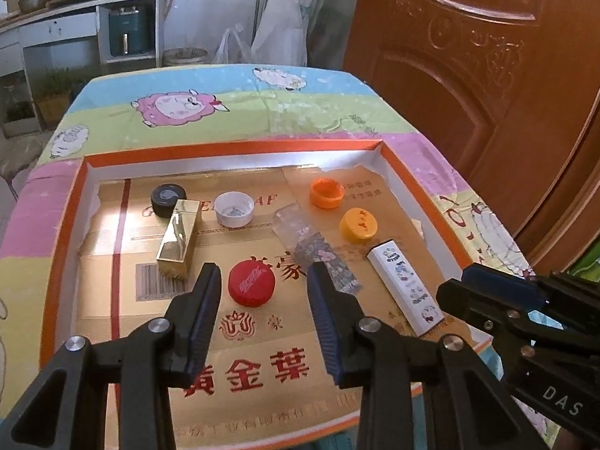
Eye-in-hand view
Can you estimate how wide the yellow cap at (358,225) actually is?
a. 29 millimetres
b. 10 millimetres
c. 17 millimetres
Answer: a
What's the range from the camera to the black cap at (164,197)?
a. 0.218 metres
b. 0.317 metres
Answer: a
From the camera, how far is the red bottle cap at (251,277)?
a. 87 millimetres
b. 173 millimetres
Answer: b
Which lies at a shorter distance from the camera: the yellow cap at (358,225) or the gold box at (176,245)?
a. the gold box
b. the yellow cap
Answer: a
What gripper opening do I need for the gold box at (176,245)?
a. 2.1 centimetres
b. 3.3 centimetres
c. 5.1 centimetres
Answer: a
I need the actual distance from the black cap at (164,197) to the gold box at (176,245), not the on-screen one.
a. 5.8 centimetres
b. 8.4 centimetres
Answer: a
